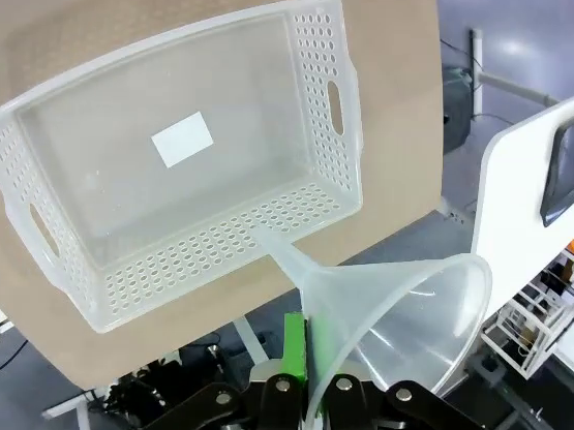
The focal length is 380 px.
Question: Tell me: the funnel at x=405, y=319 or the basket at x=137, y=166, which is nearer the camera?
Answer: The funnel is nearer the lens.

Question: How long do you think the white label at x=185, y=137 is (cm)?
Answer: Maybe 5.0 cm.

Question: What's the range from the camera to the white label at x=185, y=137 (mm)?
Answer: 331 mm, roughly.

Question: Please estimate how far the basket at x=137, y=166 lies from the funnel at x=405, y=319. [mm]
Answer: About 276 mm, straight-line.

